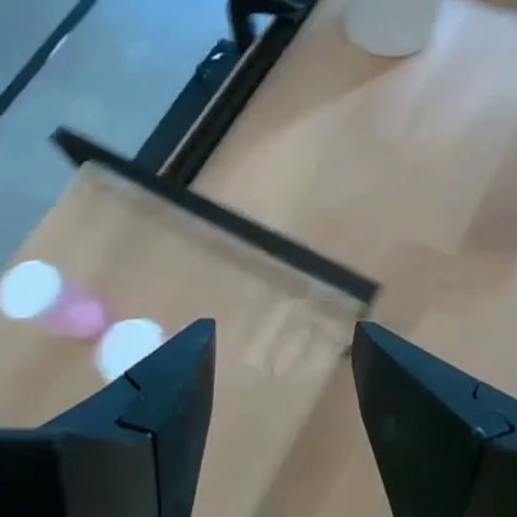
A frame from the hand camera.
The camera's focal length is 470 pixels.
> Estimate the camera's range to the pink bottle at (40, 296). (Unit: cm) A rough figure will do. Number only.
20
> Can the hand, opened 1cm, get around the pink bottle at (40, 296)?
No
